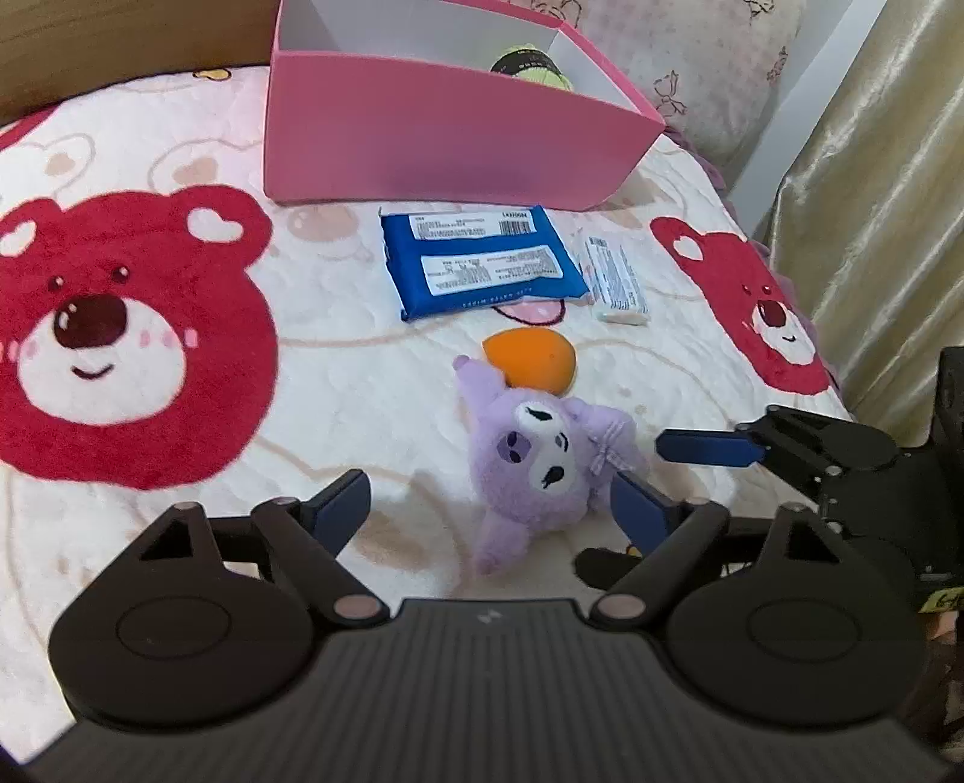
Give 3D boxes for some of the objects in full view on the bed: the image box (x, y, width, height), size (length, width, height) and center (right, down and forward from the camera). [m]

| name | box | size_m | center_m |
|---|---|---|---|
| purple plush toy | [453, 355, 191, 220] | [0.105, 0.094, 0.034] | [0.035, 0.037, 0.228] |
| blue wet wipes pack | [381, 207, 207, 114] | [0.123, 0.078, 0.022] | [0.000, -0.089, 0.287] |

